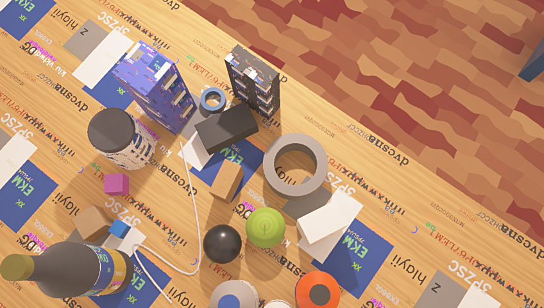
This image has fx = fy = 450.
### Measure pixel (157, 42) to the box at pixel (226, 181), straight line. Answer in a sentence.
It's about 34.6 cm.

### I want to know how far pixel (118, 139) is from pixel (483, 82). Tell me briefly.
About 153.3 cm, straight-line.

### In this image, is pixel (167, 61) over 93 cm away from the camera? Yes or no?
no

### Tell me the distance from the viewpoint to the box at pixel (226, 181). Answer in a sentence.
That's 77.0 cm.

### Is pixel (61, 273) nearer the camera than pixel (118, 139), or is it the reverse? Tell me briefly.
Closer: pixel (61, 273)

